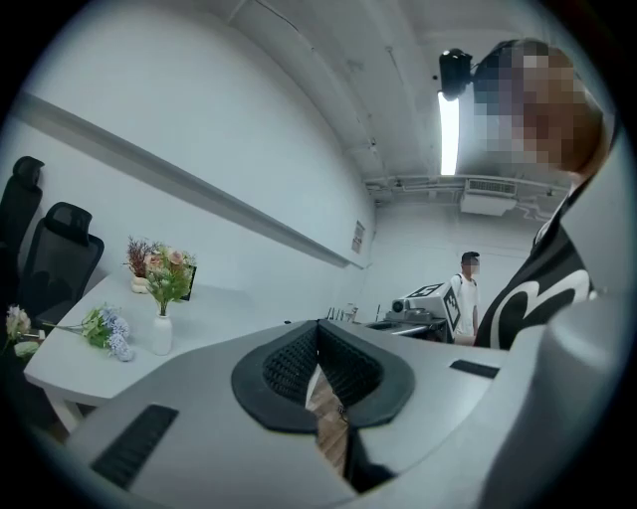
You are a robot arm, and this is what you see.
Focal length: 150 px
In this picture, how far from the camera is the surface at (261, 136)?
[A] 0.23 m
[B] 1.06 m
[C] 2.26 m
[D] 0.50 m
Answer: [B] 1.06 m
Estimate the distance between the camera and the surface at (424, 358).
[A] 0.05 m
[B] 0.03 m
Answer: [A] 0.05 m
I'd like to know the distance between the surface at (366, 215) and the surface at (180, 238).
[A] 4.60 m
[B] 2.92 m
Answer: [B] 2.92 m
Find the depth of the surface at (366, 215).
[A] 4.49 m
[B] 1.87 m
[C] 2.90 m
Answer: [C] 2.90 m
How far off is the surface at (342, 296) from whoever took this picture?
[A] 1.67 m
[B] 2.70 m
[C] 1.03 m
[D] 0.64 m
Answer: [B] 2.70 m
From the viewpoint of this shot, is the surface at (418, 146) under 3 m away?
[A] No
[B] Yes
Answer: [B] Yes
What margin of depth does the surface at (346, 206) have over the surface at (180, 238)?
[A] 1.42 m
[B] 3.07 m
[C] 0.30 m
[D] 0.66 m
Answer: [A] 1.42 m
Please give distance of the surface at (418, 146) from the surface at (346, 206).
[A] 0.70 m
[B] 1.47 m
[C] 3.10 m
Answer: [B] 1.47 m
